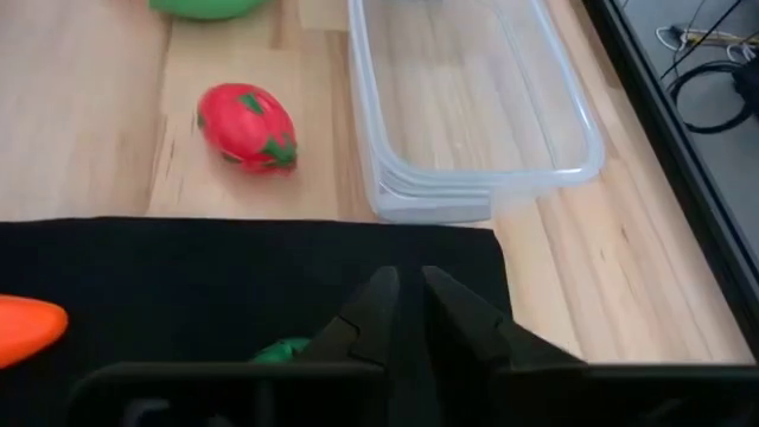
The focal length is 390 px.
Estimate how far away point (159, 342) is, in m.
0.188
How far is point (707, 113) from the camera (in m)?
1.694
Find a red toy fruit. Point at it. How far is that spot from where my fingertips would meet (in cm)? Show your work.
Where the fingertips would meet: pixel (415, 282), depth ~ 10.9 cm
Red toy fruit: pixel (243, 119), depth ~ 20.4 cm
Ahead = object depth - fingertip depth = 20.4 - 10.9 = 9.5 cm
Right of the fingertips ~ -8.2 cm
Down from the fingertips ~ -7.0 cm
Total distance = sqrt(ahead**2 + right**2 + down**2) = sqrt(9.5**2 + (-8.2)**2 + (-7.0)**2) = 14.4 cm
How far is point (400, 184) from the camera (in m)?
0.171
